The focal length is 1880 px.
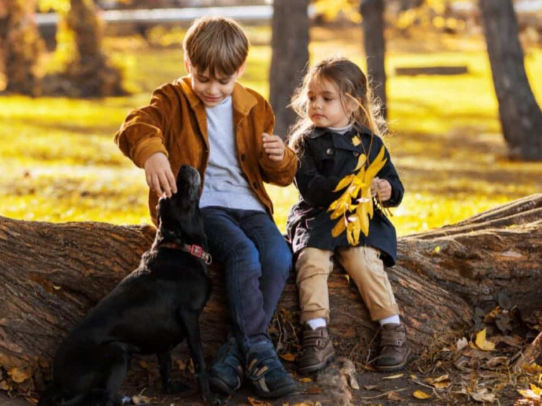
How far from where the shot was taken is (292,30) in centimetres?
2694

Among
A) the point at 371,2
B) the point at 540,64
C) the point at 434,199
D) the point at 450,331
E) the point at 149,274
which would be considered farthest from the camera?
the point at 540,64

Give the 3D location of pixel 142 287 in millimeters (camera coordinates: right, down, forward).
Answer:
(-609, 399, 8901)

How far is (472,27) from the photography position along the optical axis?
67222 mm

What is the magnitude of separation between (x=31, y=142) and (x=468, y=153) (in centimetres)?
789

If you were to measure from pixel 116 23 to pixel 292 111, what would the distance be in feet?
156

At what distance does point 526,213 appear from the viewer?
1231 cm

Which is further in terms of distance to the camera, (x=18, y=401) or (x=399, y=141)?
(x=399, y=141)

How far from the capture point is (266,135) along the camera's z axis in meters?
9.63

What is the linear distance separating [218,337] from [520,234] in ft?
7.56

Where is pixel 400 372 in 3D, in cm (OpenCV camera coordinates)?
(69, 91, 1010)

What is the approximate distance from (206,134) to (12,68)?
1705 inches

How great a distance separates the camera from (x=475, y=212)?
18.6m

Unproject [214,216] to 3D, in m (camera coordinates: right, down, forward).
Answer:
(-0.29, 0.07, 9.74)

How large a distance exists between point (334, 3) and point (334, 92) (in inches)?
1290

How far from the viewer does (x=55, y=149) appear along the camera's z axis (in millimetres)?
32053

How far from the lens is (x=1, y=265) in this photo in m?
9.85

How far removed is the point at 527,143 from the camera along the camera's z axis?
30.6 meters

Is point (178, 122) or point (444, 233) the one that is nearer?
point (178, 122)

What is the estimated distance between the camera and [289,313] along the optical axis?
10124mm

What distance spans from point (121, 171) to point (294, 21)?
3.60 meters

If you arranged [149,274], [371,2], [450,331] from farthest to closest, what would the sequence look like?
[371,2], [450,331], [149,274]

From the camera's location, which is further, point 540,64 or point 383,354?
point 540,64
